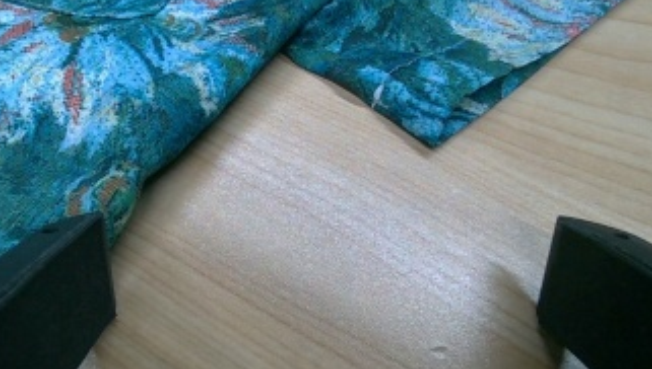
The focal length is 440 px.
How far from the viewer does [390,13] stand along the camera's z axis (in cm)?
13.6

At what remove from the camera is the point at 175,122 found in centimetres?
10.2

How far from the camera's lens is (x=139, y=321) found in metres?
0.092

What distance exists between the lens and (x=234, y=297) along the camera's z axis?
0.096 meters

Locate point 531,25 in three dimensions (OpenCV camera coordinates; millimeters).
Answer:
(61, -48, 140)

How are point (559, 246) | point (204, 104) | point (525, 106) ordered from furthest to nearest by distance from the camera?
point (525, 106) > point (204, 104) > point (559, 246)

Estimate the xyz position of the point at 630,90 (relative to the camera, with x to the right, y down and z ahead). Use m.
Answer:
(0.086, -0.027, 0.134)

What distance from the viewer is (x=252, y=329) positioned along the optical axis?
93 millimetres

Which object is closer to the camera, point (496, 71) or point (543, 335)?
point (543, 335)

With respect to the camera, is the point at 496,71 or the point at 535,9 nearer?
the point at 496,71

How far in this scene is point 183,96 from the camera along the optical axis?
0.104m

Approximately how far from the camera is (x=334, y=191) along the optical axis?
0.364 ft

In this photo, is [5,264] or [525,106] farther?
[525,106]

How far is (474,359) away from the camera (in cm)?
9.4

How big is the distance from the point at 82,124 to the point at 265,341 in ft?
0.218

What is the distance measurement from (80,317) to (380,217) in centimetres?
6.8

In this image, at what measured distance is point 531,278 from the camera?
0.342 feet

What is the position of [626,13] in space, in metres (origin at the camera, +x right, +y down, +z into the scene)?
(0.094, -0.054, 0.150)

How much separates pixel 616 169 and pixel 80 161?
133 millimetres

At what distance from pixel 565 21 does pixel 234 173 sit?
0.111 metres

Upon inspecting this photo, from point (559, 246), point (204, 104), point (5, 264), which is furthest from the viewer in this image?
point (204, 104)

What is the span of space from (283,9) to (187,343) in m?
0.092
